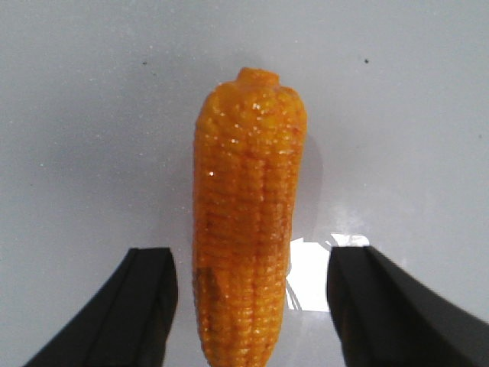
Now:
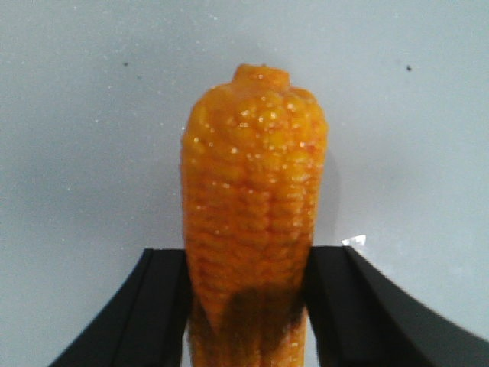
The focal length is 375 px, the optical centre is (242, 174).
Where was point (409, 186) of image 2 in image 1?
[374, 157]
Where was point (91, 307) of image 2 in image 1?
hidden
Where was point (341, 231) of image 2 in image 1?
[321, 195]
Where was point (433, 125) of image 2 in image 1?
[390, 107]
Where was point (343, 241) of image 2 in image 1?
[322, 205]
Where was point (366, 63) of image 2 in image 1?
[334, 60]
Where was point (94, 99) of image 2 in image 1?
[117, 93]
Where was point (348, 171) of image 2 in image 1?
[324, 147]
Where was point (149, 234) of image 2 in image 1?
[163, 203]
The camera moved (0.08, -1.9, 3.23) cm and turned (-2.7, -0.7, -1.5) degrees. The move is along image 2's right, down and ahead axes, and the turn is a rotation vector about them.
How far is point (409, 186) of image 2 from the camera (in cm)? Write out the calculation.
Match in image 1: (374, 157)
Lens distortion: small
Corrected for the turn = (374, 157) rotated by (2.7, 0.7, 1.5) degrees = (380, 143)
Disparity in y = 143 - 186 = -43 px
Pixels from centre = 143 - 174 = -31 px
Depth = (focal length · move down - pixels from centre · move ahead) / disparity = (375 · (-1.9) - (-31) · 3.23) / (-43) = (-712.5 - (-100.13)) / (-43) = -612.37 / (-43) = 14.2 cm
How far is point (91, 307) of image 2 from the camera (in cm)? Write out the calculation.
Match in image 1: hidden, so can't triangulate
Estimated depth ≈ 15.3 cm
